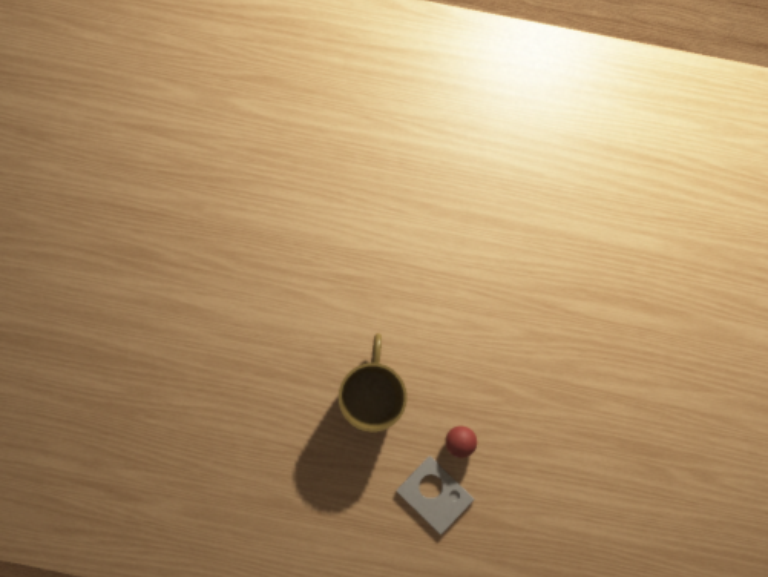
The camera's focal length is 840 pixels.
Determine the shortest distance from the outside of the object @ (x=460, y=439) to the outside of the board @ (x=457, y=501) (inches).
1
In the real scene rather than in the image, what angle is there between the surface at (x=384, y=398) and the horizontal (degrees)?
0
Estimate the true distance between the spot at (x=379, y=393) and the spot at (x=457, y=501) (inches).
7
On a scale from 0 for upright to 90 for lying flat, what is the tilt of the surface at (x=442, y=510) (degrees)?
90
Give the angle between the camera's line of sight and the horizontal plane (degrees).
82
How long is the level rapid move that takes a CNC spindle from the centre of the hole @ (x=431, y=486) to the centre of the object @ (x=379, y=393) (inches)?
6
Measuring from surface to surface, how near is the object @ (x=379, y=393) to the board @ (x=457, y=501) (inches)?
3
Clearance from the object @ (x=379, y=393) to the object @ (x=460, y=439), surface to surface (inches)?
3
